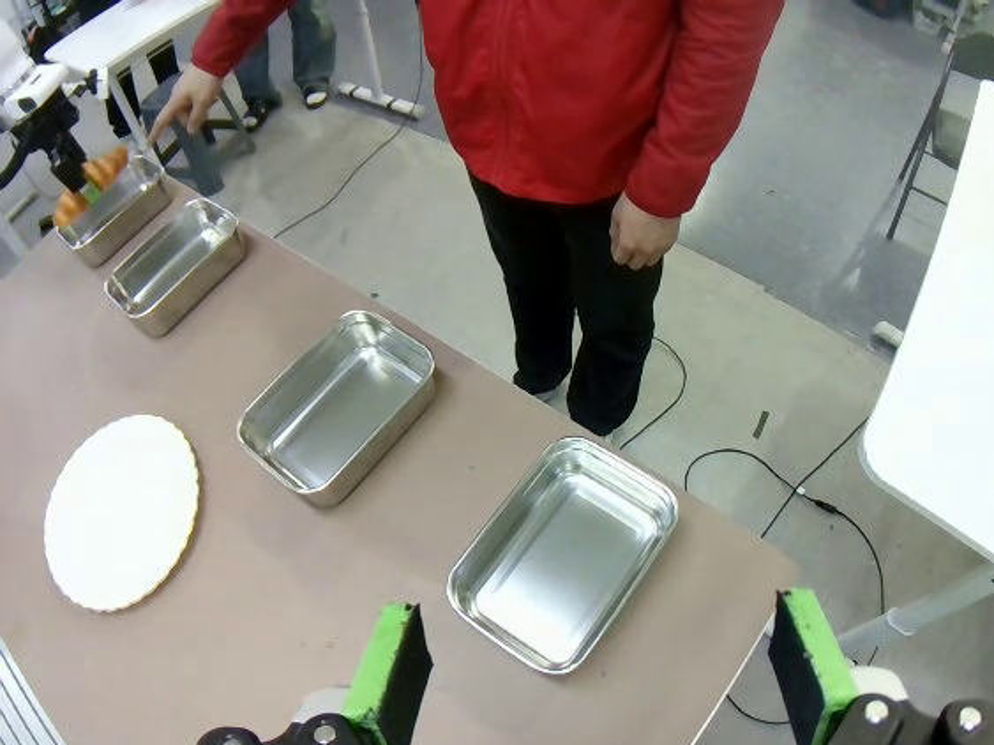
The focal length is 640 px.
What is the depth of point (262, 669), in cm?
50.0
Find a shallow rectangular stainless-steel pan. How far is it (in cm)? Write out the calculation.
Location: (562, 555)
Edges: (498, 641), (629, 463)
Apparent size = sqrt((629 - 498)^2 + (641 - 463)^2) = 221 px
True size: about 18.9 cm
Depth = focal length * true size / apparent size = 640 * 18.9 / 221 = 54.7 cm
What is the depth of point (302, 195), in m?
2.093
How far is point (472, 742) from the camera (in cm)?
47.8
